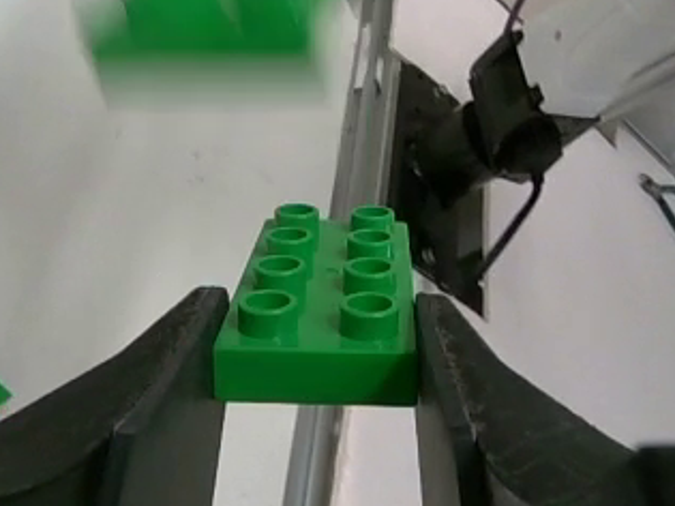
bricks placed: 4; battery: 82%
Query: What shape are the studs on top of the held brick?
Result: They are short, round cylinders with hollow tops.
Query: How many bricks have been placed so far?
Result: 4 bricks have been placed so far.
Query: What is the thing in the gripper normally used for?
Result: It is a toy building brick, normally snapped together with others to build things.
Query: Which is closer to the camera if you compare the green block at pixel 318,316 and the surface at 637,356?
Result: The green block at pixel 318,316.
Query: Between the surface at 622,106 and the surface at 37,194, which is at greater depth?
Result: Looks like the surface at 622,106.
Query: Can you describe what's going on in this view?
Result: Two dark gripper fingers are holding a green toy building brick with round studs on top. Behind it is a pale surface crossed by a metal rail, with a black device and cable beside it. Another green object appears blurred at the top of the view.
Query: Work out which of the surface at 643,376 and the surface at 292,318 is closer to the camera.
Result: Pretty sure it's the surface at 292,318.
